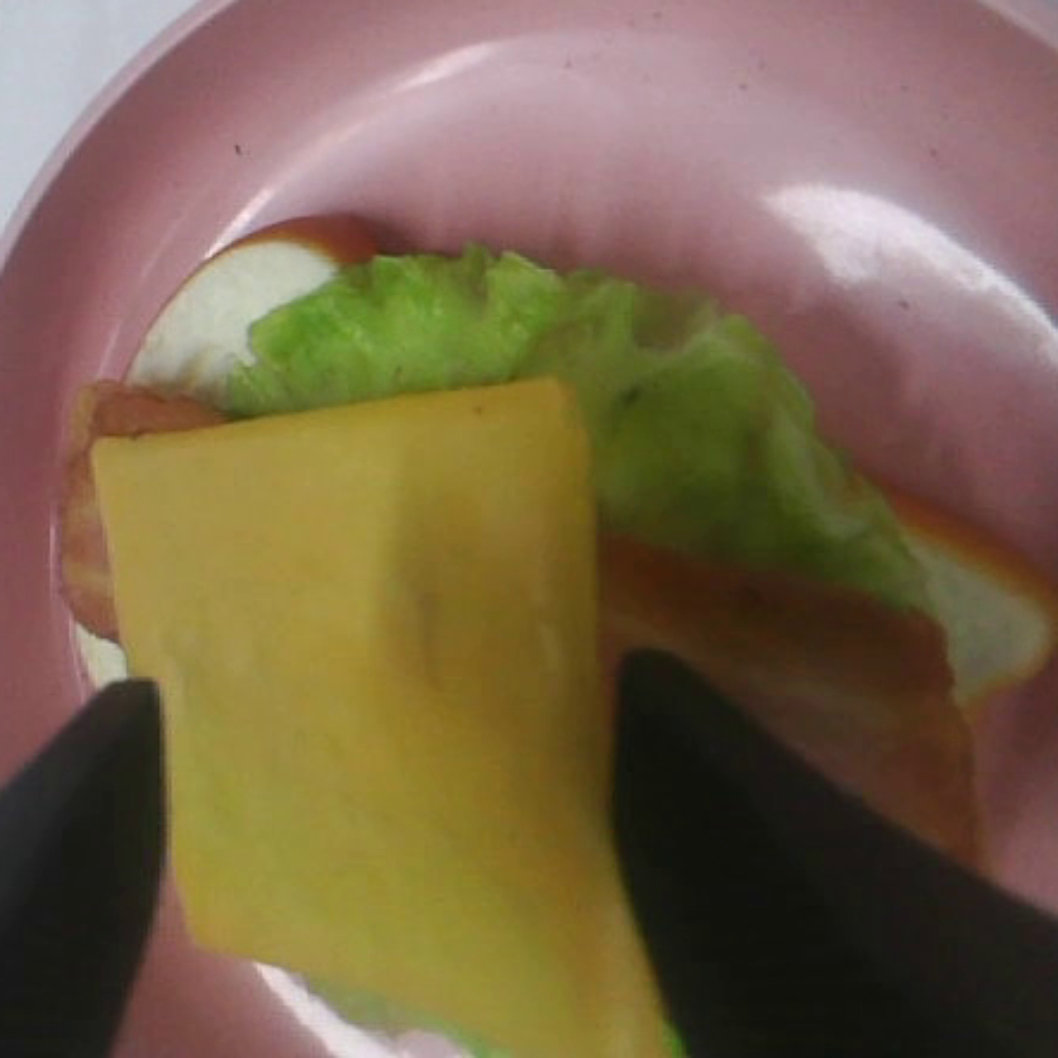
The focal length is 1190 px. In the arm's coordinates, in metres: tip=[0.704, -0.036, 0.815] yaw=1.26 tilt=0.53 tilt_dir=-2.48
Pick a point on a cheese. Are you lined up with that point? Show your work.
Cheese: pixel (353, 587)
Going straight down, the gripper lands at: (433, 707)
Offset right in the picture ~ -0.010 m
Offset up in the picture ~ 0.012 m
Picture right, in the arm's axes = (cos(yaw), sin(yaw)) = (cos(1.26), sin(1.26)) = (0.306, 0.952)
Picture up, in the arm's axes = (-sin(yaw), cos(yaw)) = (-0.952, 0.306)
Move = offset right * picture right + offset up * picture up = -0.010 * (0.306, 0.952) + 0.012 * (-0.952, 0.306) = (-0.014, -0.006) m
Goal = tip + move = (0.704, -0.036) + (-0.014, -0.006) = (0.690, -0.042) m
Distance to move = sqrt((-0.014)**2 + (-0.006)**2) = 0.015 m
Lined up (within 0.02 m)? 0.015 < 0.02, so yes
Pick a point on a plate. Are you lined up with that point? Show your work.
Plate: pixel (813, 122)
Going straight down, the gripper lands at: (433, 707)
Offset right in the picture ~ 0.036 m
Offset up in the picture ~ 0.069 m
Picture right, in the arm's axes = (cos(yaw), sin(yaw)) = (cos(1.26), sin(1.26)) = (0.306, 0.952)
Picture up, in the arm's axes = (-sin(yaw), cos(yaw)) = (-0.952, 0.306)
Move = offset right * picture right + offset up * picture up = 0.036 * (0.306, 0.952) + 0.069 * (-0.952, 0.306) = (-0.055, 0.055) m
Goal = tip + move = (0.704, -0.036) + (-0.055, 0.055) = (0.649, 0.019) m
Distance to move = sqrt((-0.055)**2 + 0.055**2) = 0.078 m
Lined up (within 0.02 m)? 0.078 >= 0.02, so no
